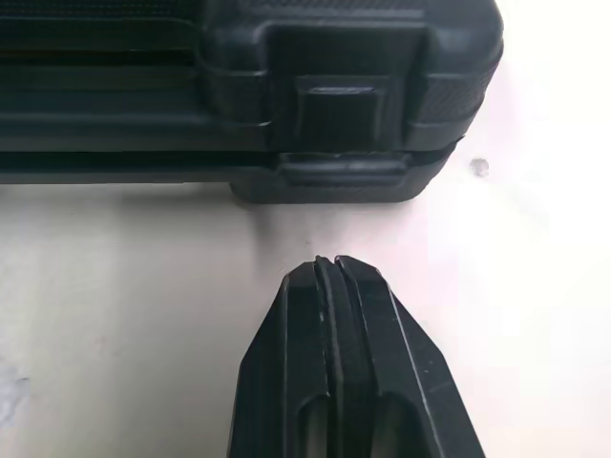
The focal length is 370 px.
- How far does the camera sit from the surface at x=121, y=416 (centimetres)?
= 9.8
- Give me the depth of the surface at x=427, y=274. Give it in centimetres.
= 11.3
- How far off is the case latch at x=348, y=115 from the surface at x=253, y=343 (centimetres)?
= 4.8
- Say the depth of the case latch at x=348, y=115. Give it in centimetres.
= 7.7
